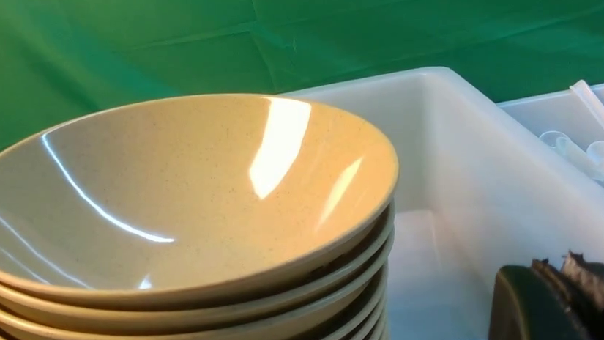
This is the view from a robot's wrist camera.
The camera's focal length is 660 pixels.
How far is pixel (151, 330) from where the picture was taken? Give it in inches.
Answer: roughly 9.7 in
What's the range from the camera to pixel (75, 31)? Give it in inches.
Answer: roughly 27.0 in
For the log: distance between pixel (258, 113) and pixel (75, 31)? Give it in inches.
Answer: roughly 13.6 in
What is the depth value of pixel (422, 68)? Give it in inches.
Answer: roughly 27.2 in
